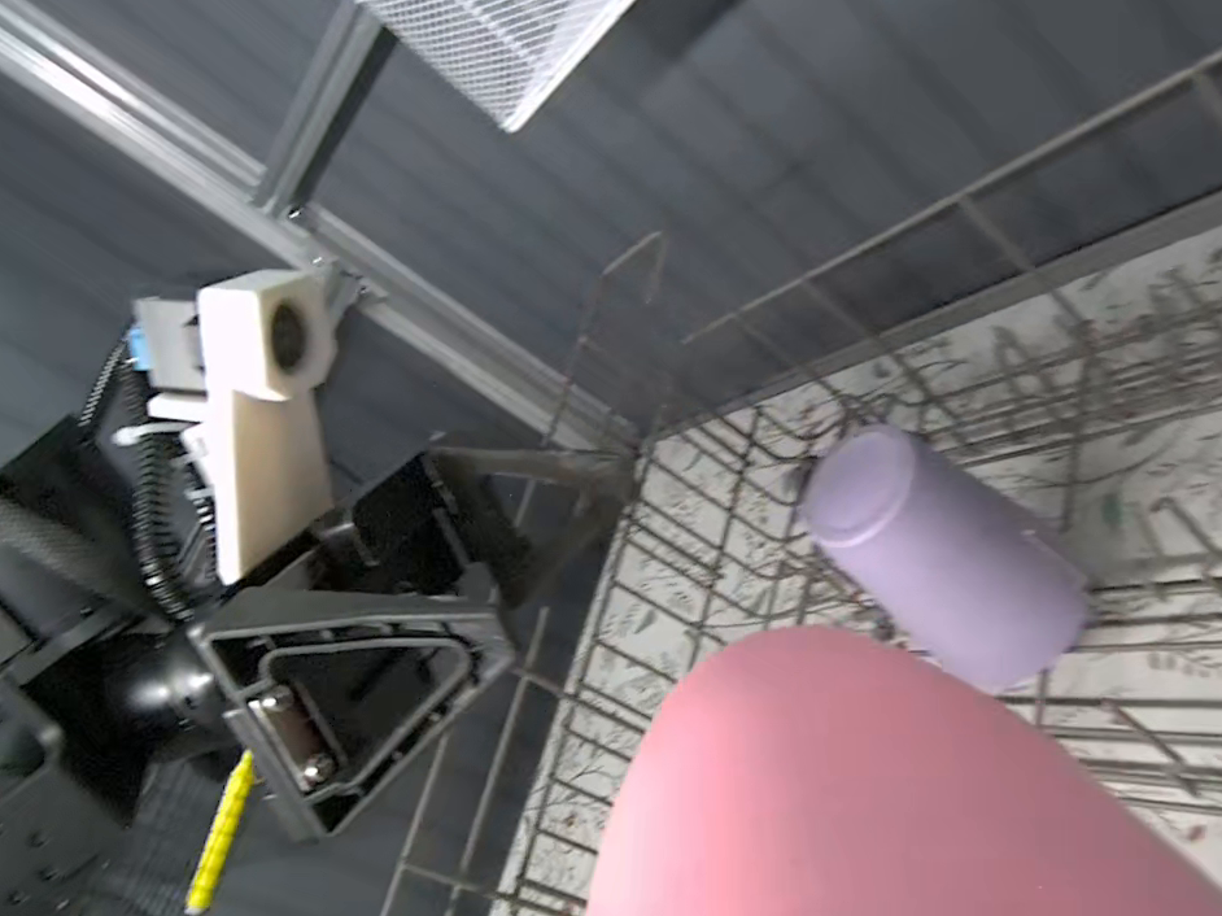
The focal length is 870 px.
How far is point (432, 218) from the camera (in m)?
0.833
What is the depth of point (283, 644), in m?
0.220
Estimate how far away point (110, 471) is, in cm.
30.1
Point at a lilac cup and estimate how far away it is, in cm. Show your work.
Pixel: (926, 539)
Opposite edges: (841, 444), (1055, 661)
Size in the image = sqrt((1055 - 841)^2 + (661 - 444)^2) = 305 px
Real size ≈ 14.4 cm
Distance from the camera = focal length * real size / size in the image = 870 * 14.4 / 305 = 41.1 cm
